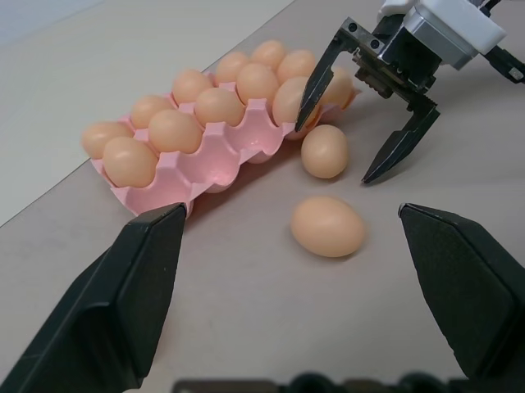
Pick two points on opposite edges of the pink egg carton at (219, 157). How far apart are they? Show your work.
Real size ~ 20.1 cm
Endpoints: (117, 196), (341, 111)
Size in the image = sqrt((341 - 117)**2 + (196 - 111)**2) = 240 px
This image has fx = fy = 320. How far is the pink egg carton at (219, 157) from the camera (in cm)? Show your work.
Distance = focal length * real size / size in the image = 320 * 20.1 / 240 = 26.8 cm
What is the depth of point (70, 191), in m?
0.284
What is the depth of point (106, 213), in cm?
26.2
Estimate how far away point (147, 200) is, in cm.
24.3
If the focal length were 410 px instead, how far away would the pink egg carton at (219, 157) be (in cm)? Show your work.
Distance = focal length * real size / size in the image = 410 * 20.1 / 240 = 34.3 cm
